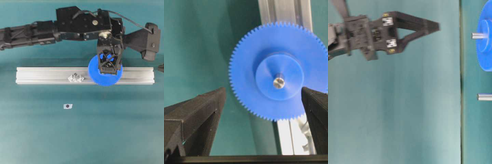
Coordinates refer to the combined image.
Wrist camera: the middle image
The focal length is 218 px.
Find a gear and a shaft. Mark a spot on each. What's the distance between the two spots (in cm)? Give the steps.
Gear: pixel (290, 73), depth ~ 26.1 cm
Shaft: pixel (279, 82), depth ~ 25.3 cm
Difference in the image plane ~ 1.8 cm
Depth difference = 26.1 - 25.3 = 0.8 cm
Distance = sqrt(difference in the image plane**2 + depth difference**2) = sqrt(1.8**2 + 0.8**2) = 2.0 cm
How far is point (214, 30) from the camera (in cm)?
32.1
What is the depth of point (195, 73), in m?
0.343
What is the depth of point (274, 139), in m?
0.363
